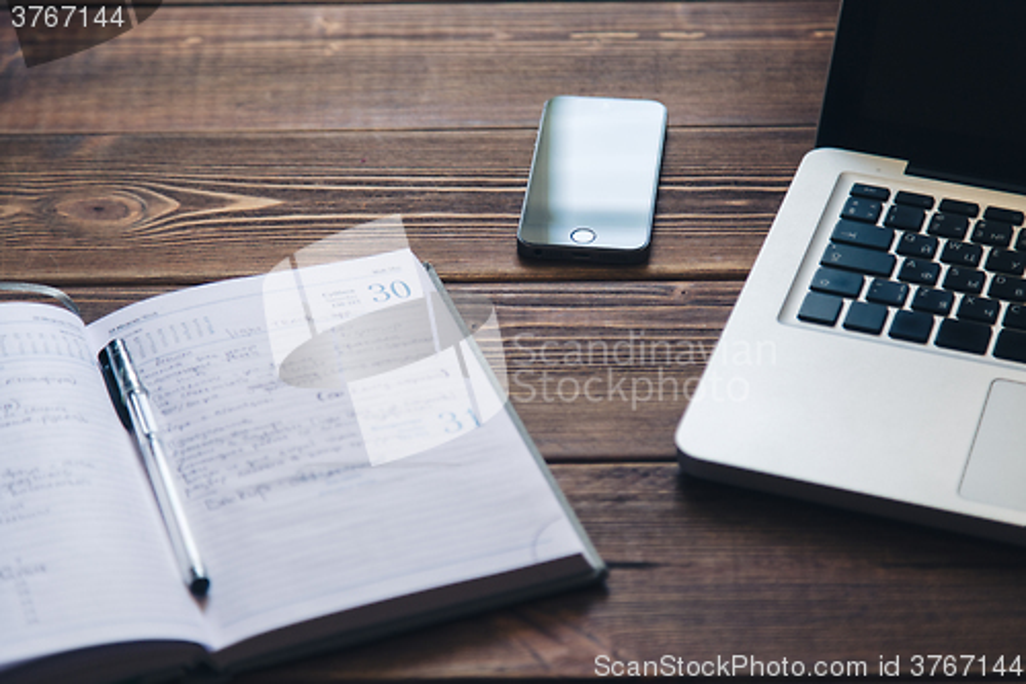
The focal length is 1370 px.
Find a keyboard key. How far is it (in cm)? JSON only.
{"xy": [858, 259], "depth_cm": 58.7}
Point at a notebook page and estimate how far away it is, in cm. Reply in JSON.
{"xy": [333, 444], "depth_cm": 54.6}
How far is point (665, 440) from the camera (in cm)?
56.7
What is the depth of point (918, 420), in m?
0.54
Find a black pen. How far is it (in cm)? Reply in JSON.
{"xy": [152, 459], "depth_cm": 54.1}
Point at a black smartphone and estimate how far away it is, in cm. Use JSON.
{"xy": [594, 179], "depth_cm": 66.2}
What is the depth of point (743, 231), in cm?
65.5
